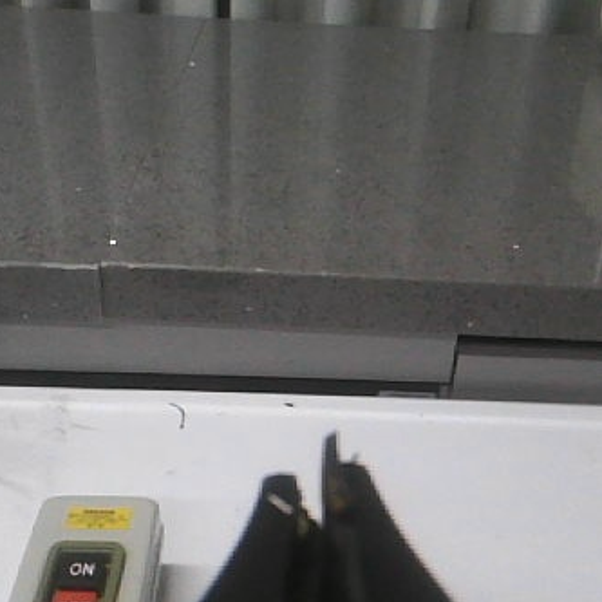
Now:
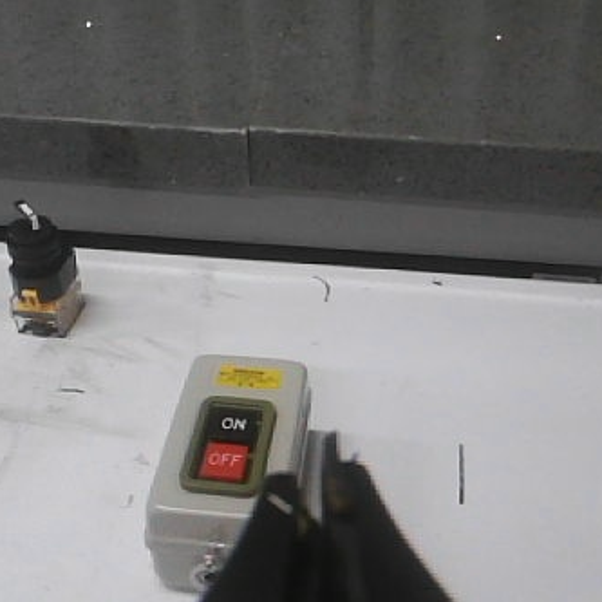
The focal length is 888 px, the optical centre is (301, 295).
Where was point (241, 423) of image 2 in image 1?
[89, 568]
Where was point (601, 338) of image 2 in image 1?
[440, 453]
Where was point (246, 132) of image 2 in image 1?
[98, 268]
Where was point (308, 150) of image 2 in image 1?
[159, 284]
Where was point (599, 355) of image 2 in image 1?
[439, 469]
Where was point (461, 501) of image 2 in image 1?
out of view
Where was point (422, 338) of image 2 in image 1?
[274, 462]
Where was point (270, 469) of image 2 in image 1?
out of view
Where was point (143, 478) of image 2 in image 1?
out of view
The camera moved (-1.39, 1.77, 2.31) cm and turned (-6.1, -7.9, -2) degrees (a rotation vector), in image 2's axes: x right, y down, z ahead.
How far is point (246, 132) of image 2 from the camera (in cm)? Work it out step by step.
In image 1: (98, 268)
Lens distortion: small
With the camera's turn undone = (98, 268) rotated by (6.1, 7.9, 2) degrees = (225, 169)
Parallax in y = 169 - 132 = 37 px
Pixels from centre = 169 - 295 = -126 px
Depth = (focal length × move down - pixels from centre × move ahead) / parallax = (888 × 1.77 - (-126) × 2.31) / 37 = (1571.76 - (-291.06)) / 37 = 1862.82 / 37 = 50.3 cm
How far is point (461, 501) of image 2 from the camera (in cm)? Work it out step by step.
In image 1: out of view, so can't triangulate
Depth ≈ 41.4 cm
